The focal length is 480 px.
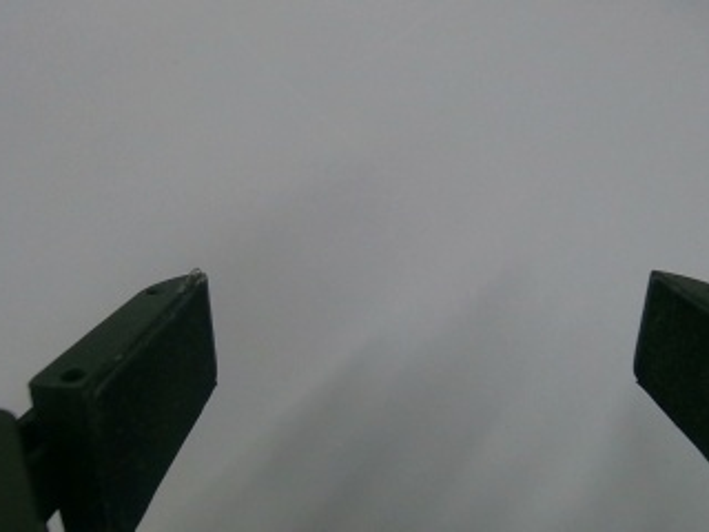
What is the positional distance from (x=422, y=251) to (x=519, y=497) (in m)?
0.079

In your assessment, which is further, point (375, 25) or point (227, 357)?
point (375, 25)

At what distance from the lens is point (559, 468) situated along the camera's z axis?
0.123 m

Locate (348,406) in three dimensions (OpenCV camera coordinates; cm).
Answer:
(-0.1, 4.0, 13.7)

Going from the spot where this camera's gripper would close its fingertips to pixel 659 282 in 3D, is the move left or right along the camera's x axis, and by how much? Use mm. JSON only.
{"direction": "right", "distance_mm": 44}

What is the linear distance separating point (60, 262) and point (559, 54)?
0.219m

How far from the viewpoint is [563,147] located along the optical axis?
0.180 m

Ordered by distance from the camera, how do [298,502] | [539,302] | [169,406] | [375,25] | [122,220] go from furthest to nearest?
[375,25] > [122,220] > [539,302] > [298,502] > [169,406]

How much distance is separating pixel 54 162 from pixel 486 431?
0.642 feet

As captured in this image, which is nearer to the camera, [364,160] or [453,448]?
[453,448]

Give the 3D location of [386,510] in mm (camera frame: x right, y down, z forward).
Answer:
(8, 63, 122)

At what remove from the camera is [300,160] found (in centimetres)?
18.9

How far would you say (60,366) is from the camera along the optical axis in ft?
0.212

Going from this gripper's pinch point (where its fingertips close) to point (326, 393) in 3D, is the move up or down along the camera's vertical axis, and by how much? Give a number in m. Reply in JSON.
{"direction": "down", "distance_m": 0.029}

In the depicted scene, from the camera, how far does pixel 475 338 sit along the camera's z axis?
0.472 feet

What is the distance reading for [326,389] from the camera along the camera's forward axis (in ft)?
0.461

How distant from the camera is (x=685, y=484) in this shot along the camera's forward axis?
0.387 ft

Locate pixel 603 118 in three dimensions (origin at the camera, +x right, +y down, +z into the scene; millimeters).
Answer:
(99, -58, 186)

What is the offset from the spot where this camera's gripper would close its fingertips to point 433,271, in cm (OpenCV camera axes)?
(1.2, -0.6, 4.4)

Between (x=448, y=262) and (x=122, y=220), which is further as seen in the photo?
(x=122, y=220)

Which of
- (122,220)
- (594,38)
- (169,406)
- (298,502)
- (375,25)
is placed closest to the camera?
(169,406)

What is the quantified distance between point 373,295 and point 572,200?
79 millimetres

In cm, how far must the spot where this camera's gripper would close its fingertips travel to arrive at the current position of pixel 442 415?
4.1

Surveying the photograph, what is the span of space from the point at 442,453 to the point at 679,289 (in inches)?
2.86

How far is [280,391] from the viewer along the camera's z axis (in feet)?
0.464

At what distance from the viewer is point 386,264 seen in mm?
160

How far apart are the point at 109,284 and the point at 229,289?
0.042 m
